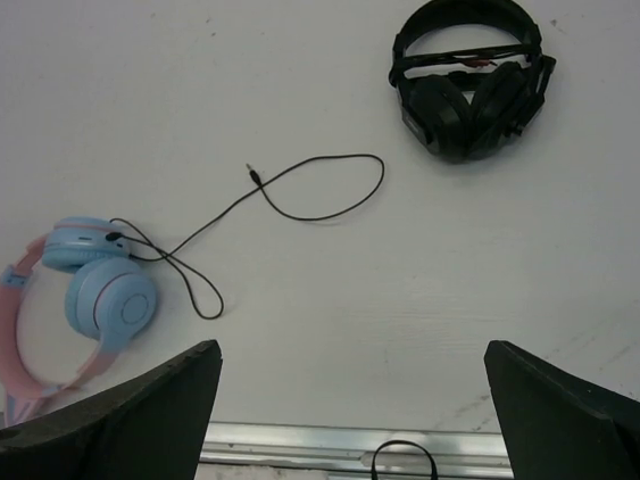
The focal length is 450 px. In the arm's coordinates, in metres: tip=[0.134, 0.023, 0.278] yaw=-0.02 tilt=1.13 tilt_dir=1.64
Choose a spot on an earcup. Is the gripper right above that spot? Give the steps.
Earcup: pixel (438, 105)
Going straight down, the gripper lands at: (412, 385)
Offset right in the image ≈ 0.041 m
Offset up in the image ≈ 0.258 m
Image right, in the arm's axes = (cos(yaw), sin(yaw)) = (cos(-0.02), sin(-0.02)) = (1.000, -0.020)
Image up, in the arm's axes = (-sin(yaw), cos(yaw)) = (0.020, 1.000)
Move = offset right × image right + offset up × image up = 0.041 × (1.000, -0.020) + 0.258 × (0.020, 1.000) = (0.046, 0.257) m
Goal = tip + move = (0.134, 0.023) + (0.046, 0.257) = (0.180, 0.280) m
Length of the move = √(0.046² + 0.257²) = 0.261 m
Lined up (within 0.02 m)? 0.261 ≥ 0.02, so no
